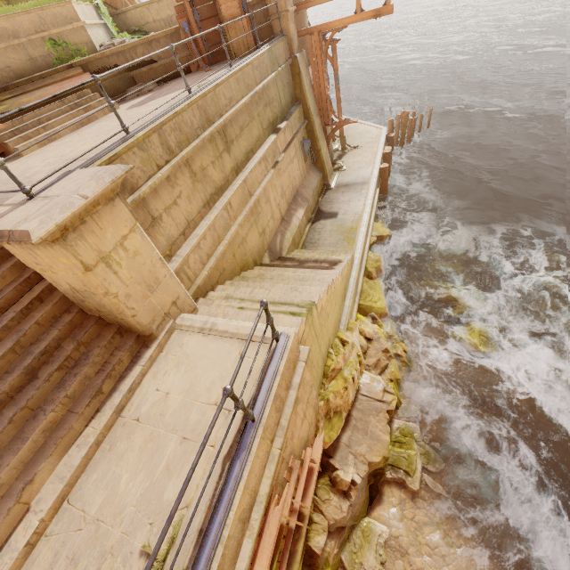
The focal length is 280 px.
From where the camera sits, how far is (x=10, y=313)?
14.5 feet

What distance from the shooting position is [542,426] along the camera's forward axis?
718 centimetres

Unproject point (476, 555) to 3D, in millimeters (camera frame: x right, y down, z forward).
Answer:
(3930, 5535, 5836)

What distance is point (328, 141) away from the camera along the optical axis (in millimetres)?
13742

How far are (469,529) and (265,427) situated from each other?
19.4 feet

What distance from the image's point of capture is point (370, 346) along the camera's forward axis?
8820 millimetres

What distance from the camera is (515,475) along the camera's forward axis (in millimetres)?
6707

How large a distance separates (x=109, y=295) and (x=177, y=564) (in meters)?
3.24

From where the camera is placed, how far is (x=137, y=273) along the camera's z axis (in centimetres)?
440

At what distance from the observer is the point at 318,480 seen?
617 centimetres

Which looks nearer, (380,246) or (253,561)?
(253,561)

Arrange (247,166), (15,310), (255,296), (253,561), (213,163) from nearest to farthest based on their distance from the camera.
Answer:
(253,561) → (15,310) → (255,296) → (213,163) → (247,166)

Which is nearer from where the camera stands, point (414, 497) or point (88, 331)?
point (88, 331)

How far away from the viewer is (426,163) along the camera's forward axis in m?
17.9

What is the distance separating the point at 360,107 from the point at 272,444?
3166cm

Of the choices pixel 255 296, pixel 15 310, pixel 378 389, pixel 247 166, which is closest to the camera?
pixel 15 310

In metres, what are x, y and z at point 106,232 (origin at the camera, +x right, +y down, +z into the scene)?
(-2.44, -0.72, 3.90)

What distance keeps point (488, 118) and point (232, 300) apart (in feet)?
78.7

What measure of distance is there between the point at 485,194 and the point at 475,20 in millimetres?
45800

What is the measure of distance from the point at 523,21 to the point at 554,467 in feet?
168

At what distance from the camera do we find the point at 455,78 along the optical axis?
88.2 ft

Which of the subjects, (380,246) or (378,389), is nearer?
(378,389)

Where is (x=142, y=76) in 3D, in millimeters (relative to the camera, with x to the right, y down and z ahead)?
(-4835, -7065, 9641)
